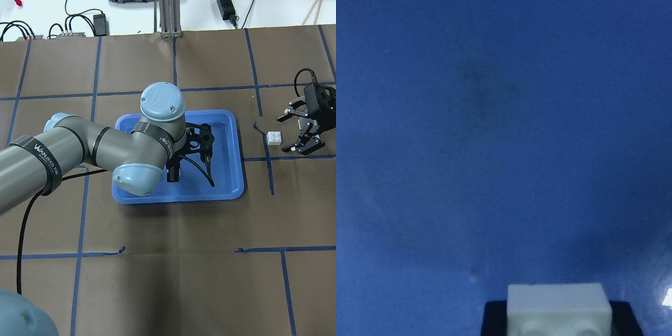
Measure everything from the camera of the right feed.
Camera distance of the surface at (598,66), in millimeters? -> 165 millimeters, roughly.
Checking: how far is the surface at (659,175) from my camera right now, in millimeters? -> 172 millimeters, roughly.
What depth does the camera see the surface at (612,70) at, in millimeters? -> 165 millimeters or so.
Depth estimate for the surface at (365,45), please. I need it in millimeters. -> About 170 millimeters from the camera.
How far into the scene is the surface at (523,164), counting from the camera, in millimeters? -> Looks like 175 millimeters.
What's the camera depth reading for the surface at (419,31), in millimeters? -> The camera is 168 millimeters from the surface at (419,31).
